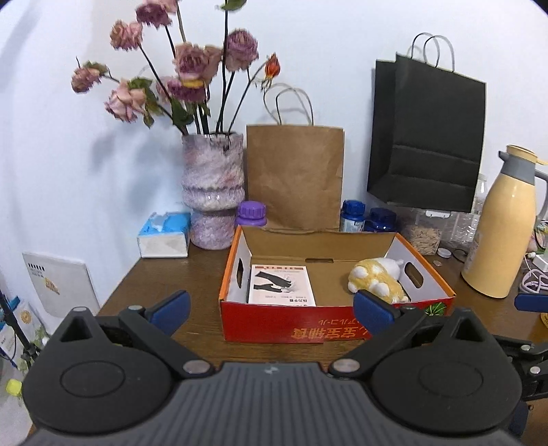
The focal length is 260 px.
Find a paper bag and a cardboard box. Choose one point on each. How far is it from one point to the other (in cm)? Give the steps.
Paper bag: pixel (294, 163), depth ~ 50.5 cm
Cardboard box: pixel (328, 254), depth ~ 50.8 cm
Offset across the image ~ 19.7 cm
Depth offset = 50.8 - 50.5 = 0.3 cm
Straight-line distance = sqrt(offset across the image**2 + depth offset**2) = sqrt(19.7**2 + 0.3**2) = 19.7 cm
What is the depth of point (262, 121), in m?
0.539
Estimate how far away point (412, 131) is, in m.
0.437
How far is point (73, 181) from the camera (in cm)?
58.1
